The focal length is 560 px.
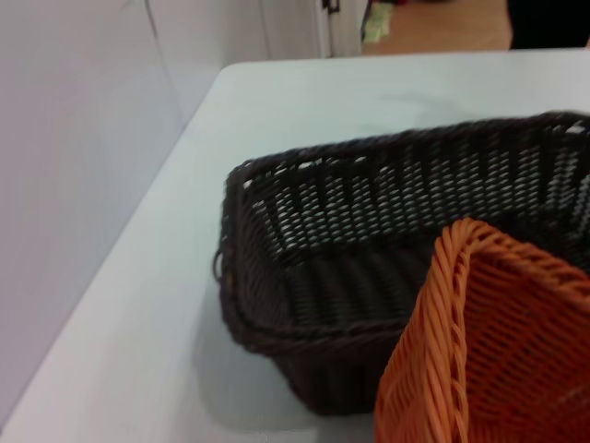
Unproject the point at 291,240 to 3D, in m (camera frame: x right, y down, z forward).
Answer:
(0.003, 0.016, 0.540)

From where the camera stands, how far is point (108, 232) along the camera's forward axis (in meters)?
0.584

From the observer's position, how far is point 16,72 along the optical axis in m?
0.444

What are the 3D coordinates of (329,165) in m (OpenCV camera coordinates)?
(0.038, -0.054, 0.520)

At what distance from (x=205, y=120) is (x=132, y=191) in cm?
19.8

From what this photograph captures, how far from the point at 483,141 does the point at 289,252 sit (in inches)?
8.16

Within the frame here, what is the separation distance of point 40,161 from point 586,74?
652 millimetres

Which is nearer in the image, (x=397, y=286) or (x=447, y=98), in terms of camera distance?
(x=397, y=286)

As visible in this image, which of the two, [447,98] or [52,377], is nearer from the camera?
[52,377]

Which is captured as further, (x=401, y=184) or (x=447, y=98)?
(x=447, y=98)

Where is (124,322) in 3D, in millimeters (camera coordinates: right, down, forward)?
(-151, 91, 520)

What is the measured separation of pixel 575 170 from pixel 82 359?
474 millimetres

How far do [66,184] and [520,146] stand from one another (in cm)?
41.6

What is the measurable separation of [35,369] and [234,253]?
20.6 cm

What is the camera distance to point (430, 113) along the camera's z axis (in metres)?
0.711

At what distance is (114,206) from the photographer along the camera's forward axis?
594mm

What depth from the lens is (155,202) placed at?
0.656 meters

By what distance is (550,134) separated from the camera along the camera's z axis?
516 mm

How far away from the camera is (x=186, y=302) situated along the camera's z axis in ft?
1.735

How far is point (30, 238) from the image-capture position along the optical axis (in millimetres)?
468

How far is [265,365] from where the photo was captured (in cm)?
46.3
